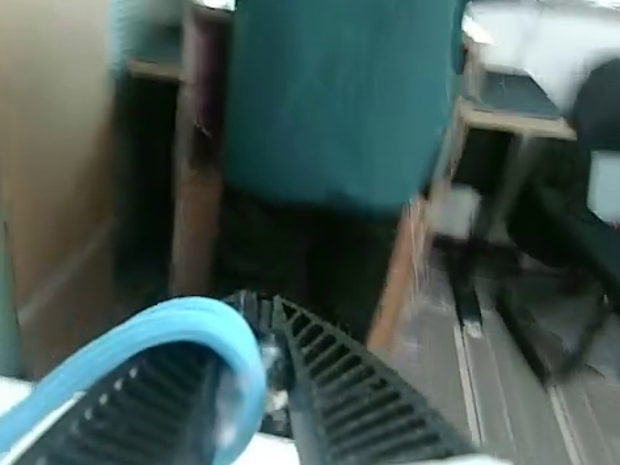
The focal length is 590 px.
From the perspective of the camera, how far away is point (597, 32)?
1.934 meters

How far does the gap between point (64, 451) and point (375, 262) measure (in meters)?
1.013

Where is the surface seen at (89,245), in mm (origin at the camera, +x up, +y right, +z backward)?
(-34, -567, -1508)

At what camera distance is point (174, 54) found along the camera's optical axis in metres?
1.709

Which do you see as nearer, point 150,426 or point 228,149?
point 150,426

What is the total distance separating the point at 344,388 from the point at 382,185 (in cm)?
85.8

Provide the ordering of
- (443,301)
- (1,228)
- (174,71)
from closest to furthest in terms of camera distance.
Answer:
(1,228) < (174,71) < (443,301)

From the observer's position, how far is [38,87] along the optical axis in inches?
45.62

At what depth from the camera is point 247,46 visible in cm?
88.7

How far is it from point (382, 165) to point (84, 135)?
788 millimetres

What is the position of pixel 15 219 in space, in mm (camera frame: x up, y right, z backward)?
(26, -595, -1180)

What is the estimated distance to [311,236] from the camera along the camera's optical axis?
107.5 centimetres

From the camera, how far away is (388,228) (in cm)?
104.9

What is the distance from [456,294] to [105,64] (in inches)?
56.35

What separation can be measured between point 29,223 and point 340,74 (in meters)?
0.766

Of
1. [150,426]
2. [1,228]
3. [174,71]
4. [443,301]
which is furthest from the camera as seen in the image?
[443,301]

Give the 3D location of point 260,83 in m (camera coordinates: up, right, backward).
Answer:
(0.229, -0.076, -0.897)

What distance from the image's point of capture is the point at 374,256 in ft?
3.537

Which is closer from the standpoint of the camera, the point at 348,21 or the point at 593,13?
the point at 348,21

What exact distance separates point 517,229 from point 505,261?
357 millimetres

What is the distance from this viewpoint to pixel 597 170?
5.884 feet

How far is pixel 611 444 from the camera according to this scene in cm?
159.8

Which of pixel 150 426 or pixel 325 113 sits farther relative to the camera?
pixel 325 113
